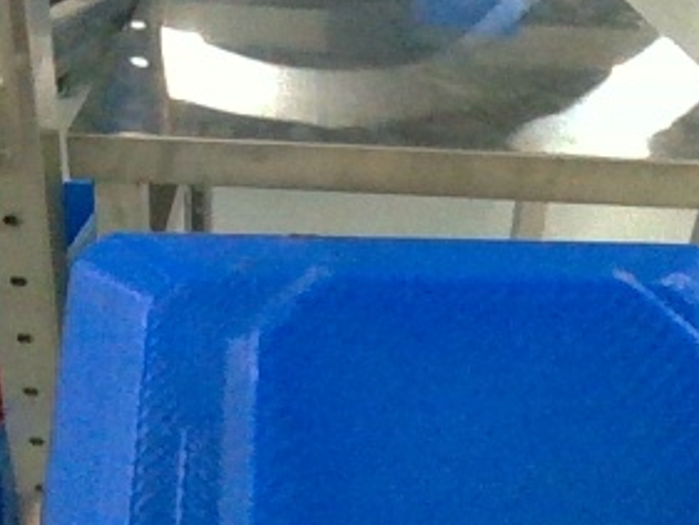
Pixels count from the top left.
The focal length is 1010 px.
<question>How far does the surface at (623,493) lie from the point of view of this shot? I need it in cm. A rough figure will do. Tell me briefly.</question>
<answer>The surface at (623,493) sits 6 centimetres from the camera.</answer>
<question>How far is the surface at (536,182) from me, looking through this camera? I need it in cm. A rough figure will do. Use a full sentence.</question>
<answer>The surface at (536,182) appears at a camera distance of 77 centimetres.</answer>
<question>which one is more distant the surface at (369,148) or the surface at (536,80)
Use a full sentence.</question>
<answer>Ranking the surface at (369,148) and the surface at (536,80) by depth, the farther comes out as the surface at (536,80).</answer>
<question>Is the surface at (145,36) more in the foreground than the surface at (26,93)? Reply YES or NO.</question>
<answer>NO</answer>
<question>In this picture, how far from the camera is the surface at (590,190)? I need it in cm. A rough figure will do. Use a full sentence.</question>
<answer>Measured from the camera, the surface at (590,190) is 77 centimetres away.</answer>
